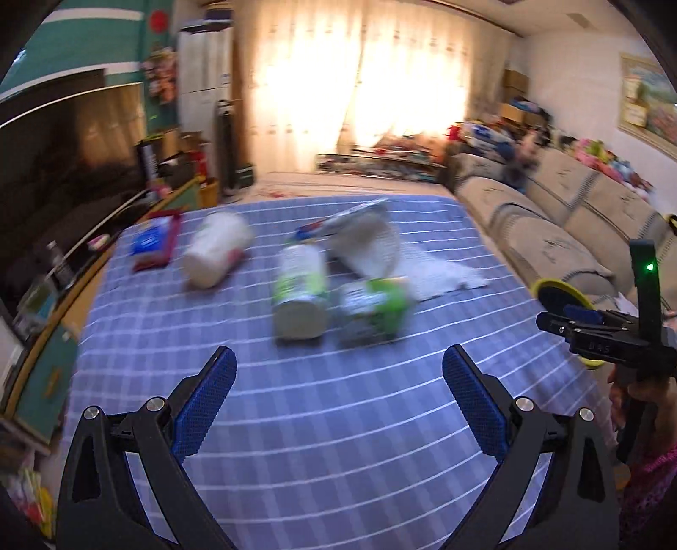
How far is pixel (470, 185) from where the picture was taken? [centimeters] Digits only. 177.7
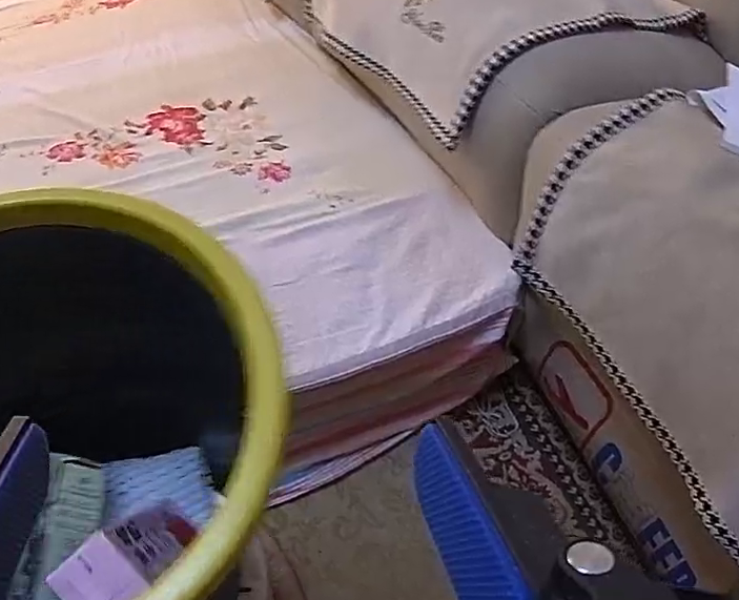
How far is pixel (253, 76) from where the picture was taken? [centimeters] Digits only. 124.8
